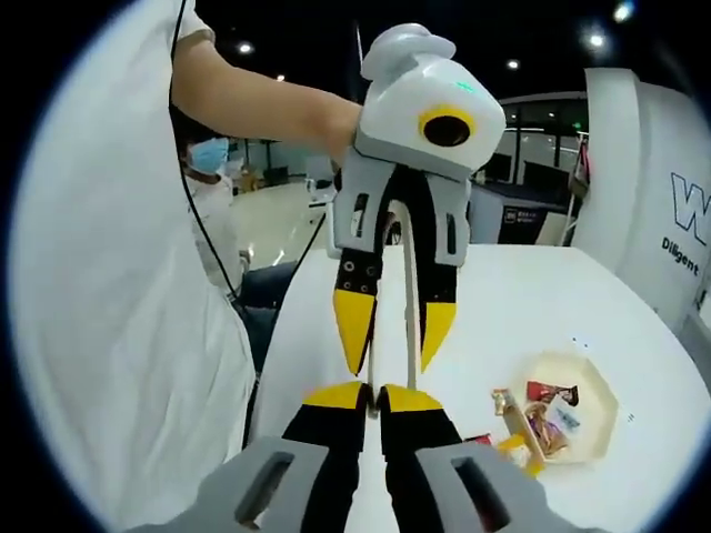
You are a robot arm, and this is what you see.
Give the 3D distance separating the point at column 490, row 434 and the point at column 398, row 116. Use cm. That's roughly 33.7cm.
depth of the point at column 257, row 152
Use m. About 4.466m from the camera.
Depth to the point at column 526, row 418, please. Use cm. Roughly 22.1cm.
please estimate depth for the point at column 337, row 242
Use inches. That's 4.9in.
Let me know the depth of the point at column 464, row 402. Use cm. I'd say 27.1cm.
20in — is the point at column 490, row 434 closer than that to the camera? Yes
